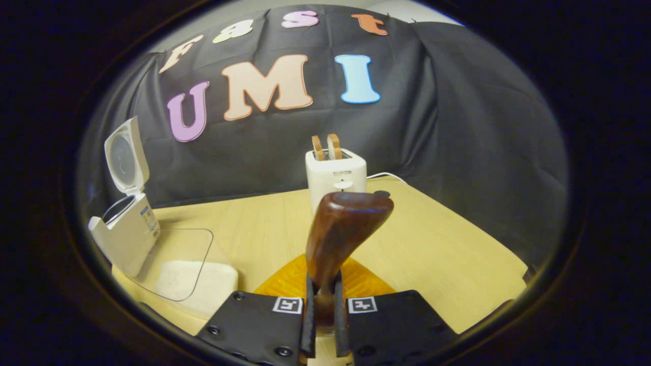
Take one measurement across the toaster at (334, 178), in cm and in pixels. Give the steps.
Actual size: about 11.5 cm
Edge pixels: (308, 183), (366, 174)
Apparent size = sqrt((366 - 308)^2 + (183 - 174)^2) = 59 px
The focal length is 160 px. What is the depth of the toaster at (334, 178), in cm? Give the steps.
Depth = focal length * actual size / apparent size = 160 * 11.5 / 59 = 31.2 cm
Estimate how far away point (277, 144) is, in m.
0.576
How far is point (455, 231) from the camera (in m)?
0.276
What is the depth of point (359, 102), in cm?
55.2
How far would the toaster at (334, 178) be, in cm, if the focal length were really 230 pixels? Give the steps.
Depth = focal length * actual size / apparent size = 230 * 11.5 / 59 = 44.8 cm
